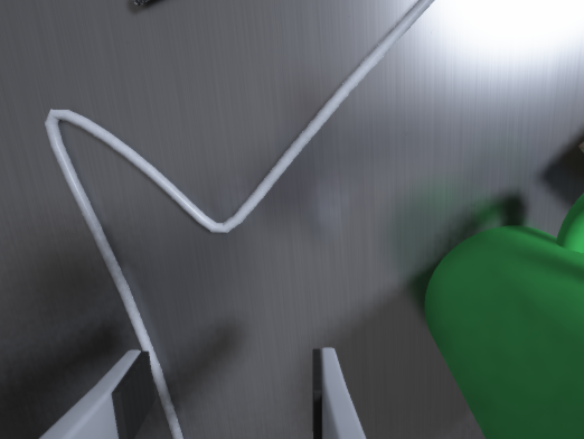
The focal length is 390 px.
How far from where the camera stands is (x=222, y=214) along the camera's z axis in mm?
179

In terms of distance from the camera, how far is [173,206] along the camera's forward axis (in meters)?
0.179

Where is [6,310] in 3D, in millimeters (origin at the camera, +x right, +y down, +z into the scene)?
(-136, 43, 197)

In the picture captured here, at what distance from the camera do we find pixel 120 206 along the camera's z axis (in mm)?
180

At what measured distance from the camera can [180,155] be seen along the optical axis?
0.173 metres

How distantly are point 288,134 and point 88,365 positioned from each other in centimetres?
15.1

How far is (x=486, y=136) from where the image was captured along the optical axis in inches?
6.43

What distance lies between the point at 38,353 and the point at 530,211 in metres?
0.244

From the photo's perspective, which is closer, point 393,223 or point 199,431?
point 393,223

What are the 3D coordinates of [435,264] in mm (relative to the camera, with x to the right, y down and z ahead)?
(67, 21, 180)

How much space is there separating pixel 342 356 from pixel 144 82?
154mm

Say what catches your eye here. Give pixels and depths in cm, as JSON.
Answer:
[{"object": "mug", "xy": [561, 347], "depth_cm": 10.1}]

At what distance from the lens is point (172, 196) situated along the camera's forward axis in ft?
0.568

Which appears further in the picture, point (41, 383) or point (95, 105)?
point (41, 383)

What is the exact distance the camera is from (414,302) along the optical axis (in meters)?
0.186

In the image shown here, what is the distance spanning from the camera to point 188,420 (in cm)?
21.0

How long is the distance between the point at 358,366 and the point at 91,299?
133 mm

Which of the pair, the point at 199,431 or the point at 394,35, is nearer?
the point at 394,35
